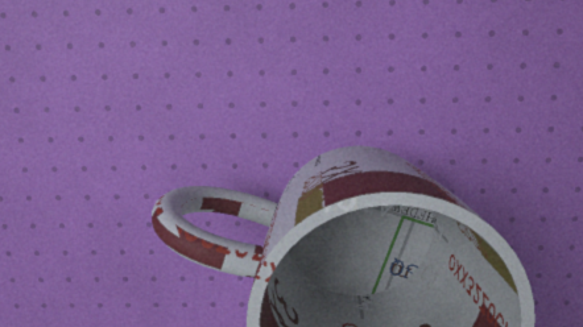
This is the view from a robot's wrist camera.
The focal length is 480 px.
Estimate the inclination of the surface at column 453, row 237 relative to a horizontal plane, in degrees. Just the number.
85
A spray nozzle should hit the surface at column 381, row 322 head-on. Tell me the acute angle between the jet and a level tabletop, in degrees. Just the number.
5
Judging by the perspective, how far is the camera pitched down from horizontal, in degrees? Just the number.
74
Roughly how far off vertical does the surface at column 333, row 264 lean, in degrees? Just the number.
90
